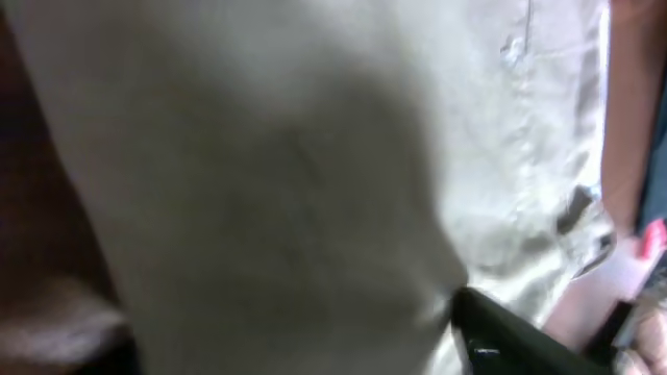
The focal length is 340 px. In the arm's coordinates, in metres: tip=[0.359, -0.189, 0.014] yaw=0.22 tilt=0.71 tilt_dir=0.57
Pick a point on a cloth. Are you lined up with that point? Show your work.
Cloth: at (313, 156)
Where the gripper would land if lowered straight down: (289, 277)
Gap right in the image ≈ 0.011 m
Gap up in the image ≈ 0.039 m
Image right, in the arm's axes = (cos(yaw), sin(yaw)) = (cos(0.22), sin(0.22)) = (0.976, 0.218)
Image up, in the arm's axes = (-sin(yaw), cos(yaw)) = (-0.218, 0.976)
Move = gap right × image right + gap up × image up = 0.011 × (0.976, 0.218) + 0.039 × (-0.218, 0.976) = (0.002, 0.040) m
Goal = tip + move = (0.359, -0.189) + (0.002, 0.040) = (0.361, -0.149) m
Distance to move = √(0.002² + 0.040²) = 0.040 m
Lined up (within 0.02 m)? 0.040 ≥ 0.02, so no
